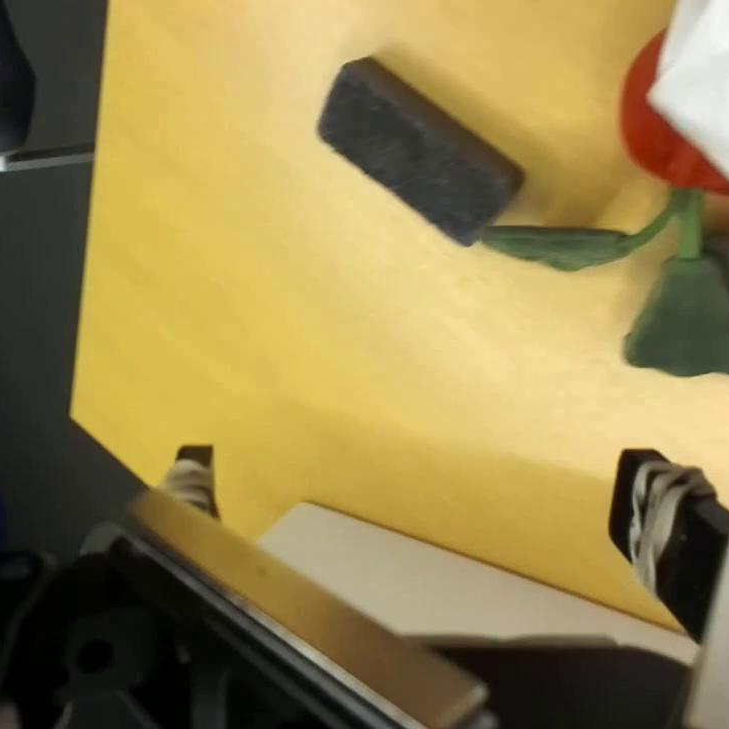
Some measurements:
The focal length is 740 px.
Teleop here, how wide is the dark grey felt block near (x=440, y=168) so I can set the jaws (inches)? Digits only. 2.1
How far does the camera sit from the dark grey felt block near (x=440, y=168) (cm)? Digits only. 42.8
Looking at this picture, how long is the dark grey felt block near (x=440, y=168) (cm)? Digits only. 12.5
